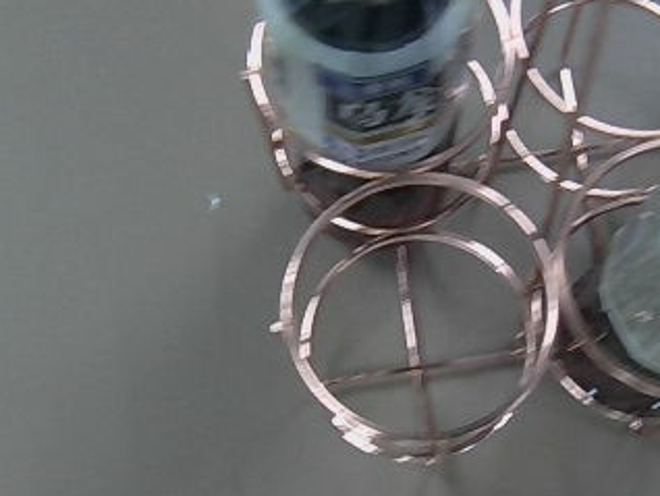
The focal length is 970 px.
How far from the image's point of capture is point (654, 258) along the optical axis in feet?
0.818

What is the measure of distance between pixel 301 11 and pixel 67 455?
0.774ft

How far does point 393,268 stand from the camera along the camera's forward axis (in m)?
0.424

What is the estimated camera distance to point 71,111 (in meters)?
0.457

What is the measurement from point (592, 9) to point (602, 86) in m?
0.039

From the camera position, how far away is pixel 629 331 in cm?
28.2

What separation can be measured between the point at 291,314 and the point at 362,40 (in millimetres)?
176

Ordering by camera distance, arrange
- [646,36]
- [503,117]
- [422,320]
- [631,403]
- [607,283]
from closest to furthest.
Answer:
[607,283]
[631,403]
[503,117]
[422,320]
[646,36]

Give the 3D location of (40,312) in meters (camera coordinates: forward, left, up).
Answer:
(0.430, 0.123, -0.028)

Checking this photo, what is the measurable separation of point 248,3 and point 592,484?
0.268m

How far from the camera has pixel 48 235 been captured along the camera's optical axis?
17.33 inches

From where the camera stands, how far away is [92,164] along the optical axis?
44.9cm

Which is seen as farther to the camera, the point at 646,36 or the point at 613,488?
the point at 646,36

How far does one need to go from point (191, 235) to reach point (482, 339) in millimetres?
135

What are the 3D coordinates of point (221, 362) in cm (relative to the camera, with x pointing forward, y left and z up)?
(41.7, 4.6, -4.9)

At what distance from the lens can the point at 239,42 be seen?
1.515 feet

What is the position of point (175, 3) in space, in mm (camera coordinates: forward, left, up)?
(470, 70, 112)

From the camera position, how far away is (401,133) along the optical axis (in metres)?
0.296

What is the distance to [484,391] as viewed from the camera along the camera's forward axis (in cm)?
40.2

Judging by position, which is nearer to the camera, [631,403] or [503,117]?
[631,403]

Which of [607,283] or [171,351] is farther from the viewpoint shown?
[171,351]

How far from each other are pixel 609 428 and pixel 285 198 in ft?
0.569

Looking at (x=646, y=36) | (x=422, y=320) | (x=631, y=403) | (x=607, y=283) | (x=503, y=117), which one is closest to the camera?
(x=607, y=283)
